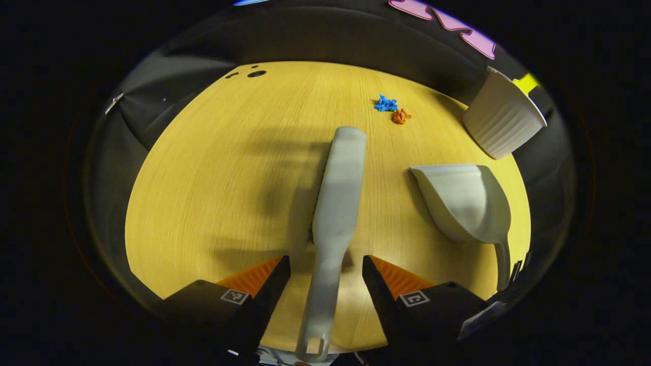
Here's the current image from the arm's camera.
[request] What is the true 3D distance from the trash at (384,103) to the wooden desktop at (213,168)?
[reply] 33.1 cm
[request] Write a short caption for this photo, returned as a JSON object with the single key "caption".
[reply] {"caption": "A robot gripper's view of a tabletop with cleaning tools and small crumpled scraps"}
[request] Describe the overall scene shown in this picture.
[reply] A wide-angle view looks down on a table with a light wood finish, with two dark gripper fingers with orange tips at the bottom edge. A pale long-handled tool that looks like a brush is in the middle, with a matching dustpan and a light-coloured container on the right. Small blue and orange crumpled bits lie toward the far side, and the surroundings are dark.
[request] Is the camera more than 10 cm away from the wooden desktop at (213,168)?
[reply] yes
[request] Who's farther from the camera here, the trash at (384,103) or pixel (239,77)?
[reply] pixel (239,77)
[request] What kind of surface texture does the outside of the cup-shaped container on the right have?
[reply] It has a ribbed texture, with ridges running along its side.
